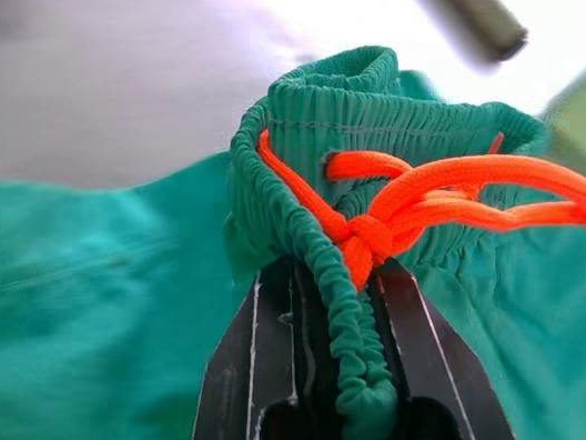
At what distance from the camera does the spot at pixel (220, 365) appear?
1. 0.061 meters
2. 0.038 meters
1.
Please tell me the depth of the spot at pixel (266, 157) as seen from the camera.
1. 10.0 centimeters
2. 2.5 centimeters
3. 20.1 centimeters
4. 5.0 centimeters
1.
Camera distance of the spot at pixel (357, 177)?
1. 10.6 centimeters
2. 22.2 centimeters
1.
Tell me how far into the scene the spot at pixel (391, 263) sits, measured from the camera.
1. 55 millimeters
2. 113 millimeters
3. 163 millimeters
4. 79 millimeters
4.
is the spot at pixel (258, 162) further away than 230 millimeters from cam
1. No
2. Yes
1.
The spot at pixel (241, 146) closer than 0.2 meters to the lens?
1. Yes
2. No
1.
